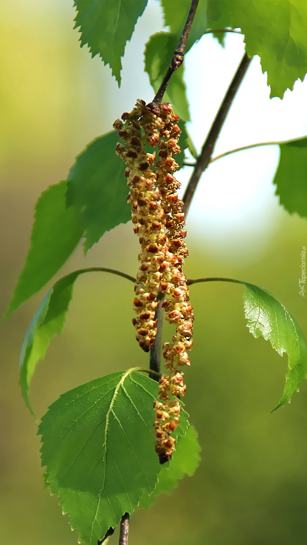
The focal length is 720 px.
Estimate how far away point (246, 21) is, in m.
0.147
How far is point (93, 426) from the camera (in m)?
0.143
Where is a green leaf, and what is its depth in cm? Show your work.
Pixel: (48, 326)
Edges: (22, 396), (81, 269)
Span in the image = sqrt((81 - 22)^2 + (396 - 269)^2) = 140 px
Real span ≈ 3.2 cm
Depth = focal length * real span / span in the image = 720 * 3.2 / 140 = 16.5 cm
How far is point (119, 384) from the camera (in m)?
0.147
